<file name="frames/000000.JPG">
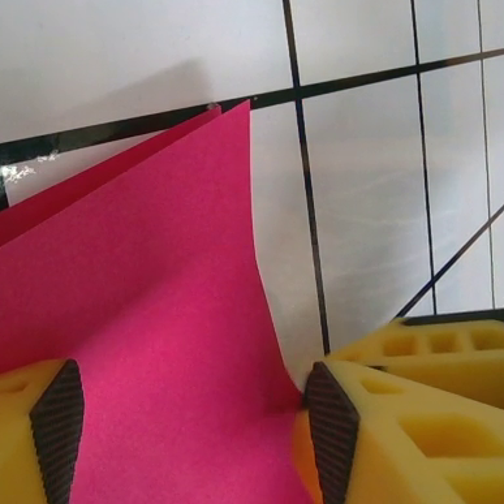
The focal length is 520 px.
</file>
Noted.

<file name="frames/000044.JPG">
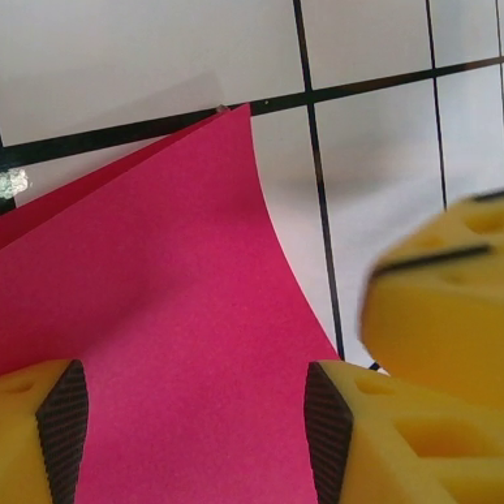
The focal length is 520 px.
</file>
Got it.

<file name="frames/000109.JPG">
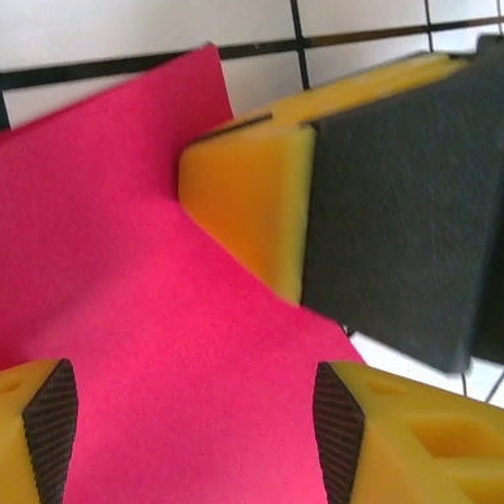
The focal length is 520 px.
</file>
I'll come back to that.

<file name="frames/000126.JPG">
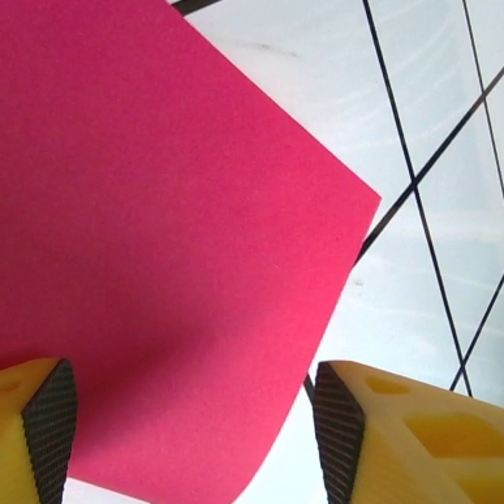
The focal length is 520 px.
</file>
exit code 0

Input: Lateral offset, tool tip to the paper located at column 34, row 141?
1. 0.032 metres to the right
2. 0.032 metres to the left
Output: 2
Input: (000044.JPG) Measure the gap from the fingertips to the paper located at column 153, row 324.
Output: 0.020 metres
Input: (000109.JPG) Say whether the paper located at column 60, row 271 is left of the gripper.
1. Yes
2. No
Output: 1
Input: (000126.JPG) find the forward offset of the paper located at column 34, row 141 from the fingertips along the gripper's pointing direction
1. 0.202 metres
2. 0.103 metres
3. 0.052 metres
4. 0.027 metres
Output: 4
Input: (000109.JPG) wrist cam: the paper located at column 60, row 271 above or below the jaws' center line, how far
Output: 0.012 metres up
